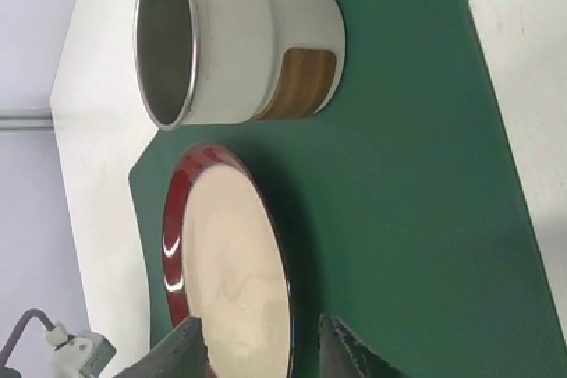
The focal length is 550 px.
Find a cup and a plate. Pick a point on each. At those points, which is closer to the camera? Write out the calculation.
Cup: pixel (236, 45), depth: about 22.8 cm
Plate: pixel (220, 251), depth: about 39.9 cm
Compare the depths: 22.8 < 39.9
Answer: cup
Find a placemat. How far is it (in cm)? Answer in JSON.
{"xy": [394, 195], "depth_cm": 25.1}
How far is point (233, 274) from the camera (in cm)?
38.5
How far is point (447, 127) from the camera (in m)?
0.219
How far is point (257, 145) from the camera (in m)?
0.352
